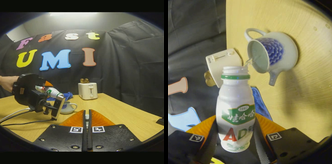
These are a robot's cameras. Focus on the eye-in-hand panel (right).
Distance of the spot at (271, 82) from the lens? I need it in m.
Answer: 0.136 m
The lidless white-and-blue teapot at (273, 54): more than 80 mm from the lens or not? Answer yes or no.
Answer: Yes
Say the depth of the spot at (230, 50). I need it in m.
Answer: 0.377 m
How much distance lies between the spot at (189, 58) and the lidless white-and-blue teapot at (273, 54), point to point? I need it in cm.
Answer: 68.4 cm
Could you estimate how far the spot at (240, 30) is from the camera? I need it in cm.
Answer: 24.5 cm
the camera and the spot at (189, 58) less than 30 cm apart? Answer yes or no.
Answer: No
